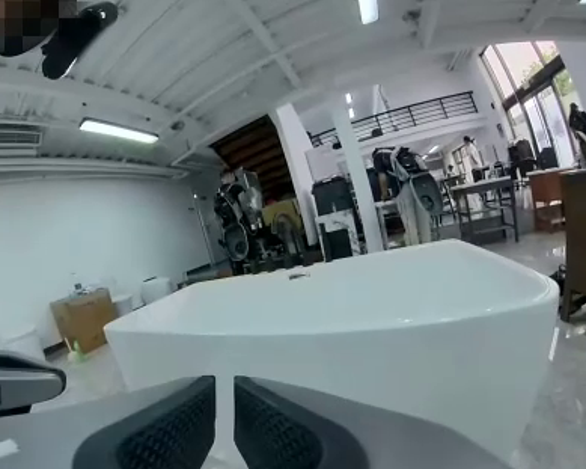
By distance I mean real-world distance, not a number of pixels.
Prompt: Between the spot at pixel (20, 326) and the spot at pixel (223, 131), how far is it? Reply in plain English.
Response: Around 414 cm.

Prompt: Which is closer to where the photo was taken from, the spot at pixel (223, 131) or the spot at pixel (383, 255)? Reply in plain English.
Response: That would be the spot at pixel (383, 255).

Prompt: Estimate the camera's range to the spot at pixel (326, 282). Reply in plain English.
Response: Close to 80 cm.

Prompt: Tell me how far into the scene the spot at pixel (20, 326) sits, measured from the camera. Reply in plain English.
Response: Close to 129 cm.

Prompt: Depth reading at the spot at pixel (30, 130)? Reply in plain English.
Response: Depth: 139 cm.

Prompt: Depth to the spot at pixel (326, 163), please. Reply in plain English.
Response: Estimated at 487 cm.

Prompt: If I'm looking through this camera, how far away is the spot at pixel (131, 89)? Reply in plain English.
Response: About 203 cm from the camera.

